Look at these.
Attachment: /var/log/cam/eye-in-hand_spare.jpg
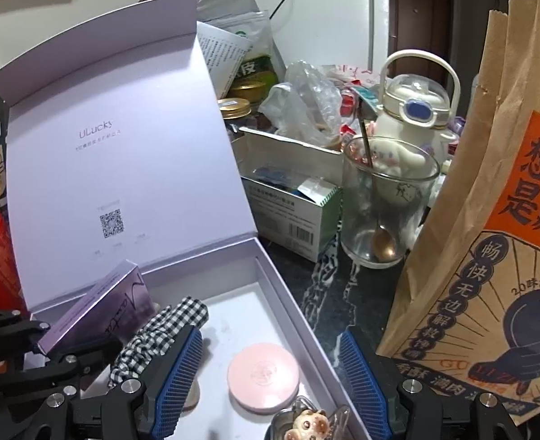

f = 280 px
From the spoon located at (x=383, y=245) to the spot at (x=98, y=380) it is 28.7 cm.
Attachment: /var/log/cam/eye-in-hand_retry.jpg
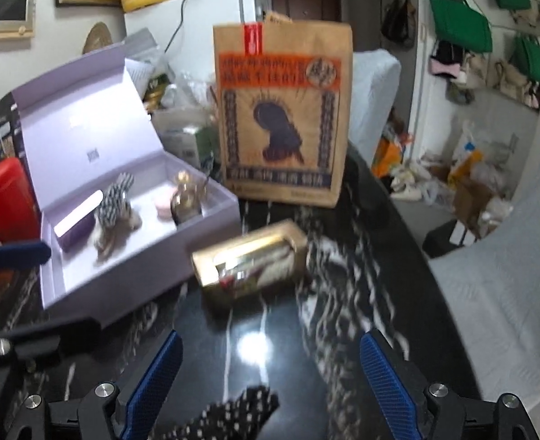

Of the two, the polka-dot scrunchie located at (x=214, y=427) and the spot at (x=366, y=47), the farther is the spot at (x=366, y=47).
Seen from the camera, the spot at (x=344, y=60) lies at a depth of 25.6 cm.
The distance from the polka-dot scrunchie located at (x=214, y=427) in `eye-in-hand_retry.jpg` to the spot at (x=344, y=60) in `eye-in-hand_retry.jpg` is 35.3 cm.
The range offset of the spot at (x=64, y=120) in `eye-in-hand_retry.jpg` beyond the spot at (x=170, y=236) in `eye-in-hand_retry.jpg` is 11.0 cm.
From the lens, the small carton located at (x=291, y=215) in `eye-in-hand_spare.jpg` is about 25.7 cm away.
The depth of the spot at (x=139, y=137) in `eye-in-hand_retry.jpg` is 40.7 cm.
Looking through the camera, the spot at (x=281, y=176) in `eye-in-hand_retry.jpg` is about 35.3 cm away.
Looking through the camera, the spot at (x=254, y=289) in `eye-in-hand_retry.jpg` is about 24.4 cm away.
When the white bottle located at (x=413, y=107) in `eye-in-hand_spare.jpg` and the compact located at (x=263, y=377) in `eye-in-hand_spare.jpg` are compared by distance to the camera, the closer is the compact.
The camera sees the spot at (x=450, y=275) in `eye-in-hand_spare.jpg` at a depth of 9.5 cm.
